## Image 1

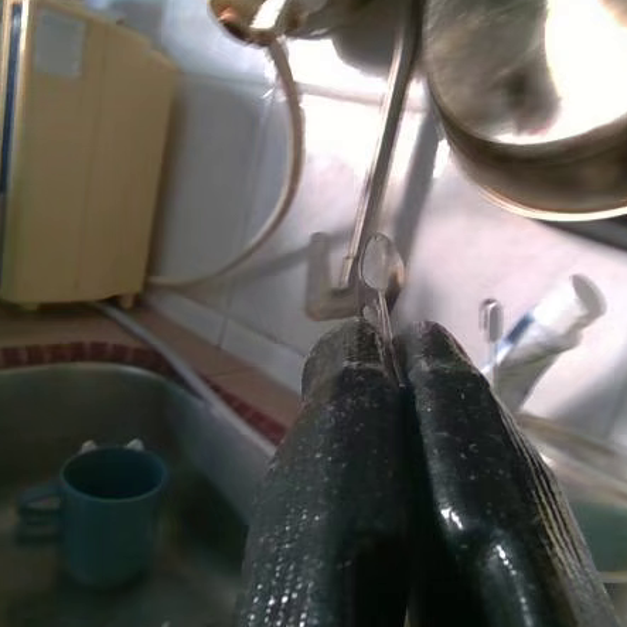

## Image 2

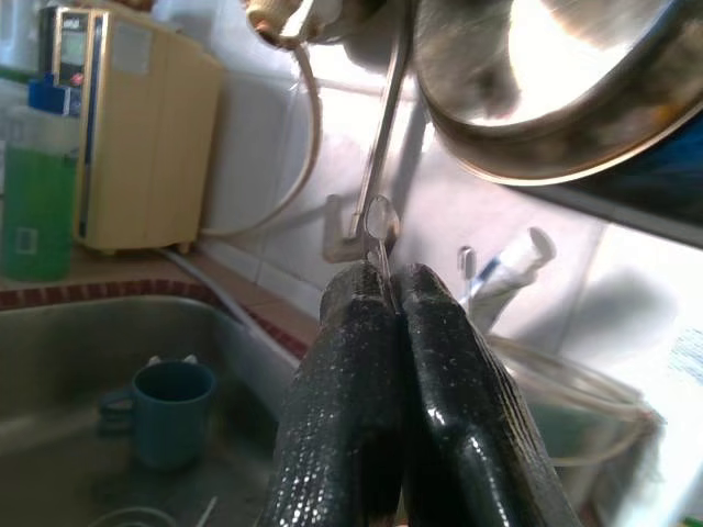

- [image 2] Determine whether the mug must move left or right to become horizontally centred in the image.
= right
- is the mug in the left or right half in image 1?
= left
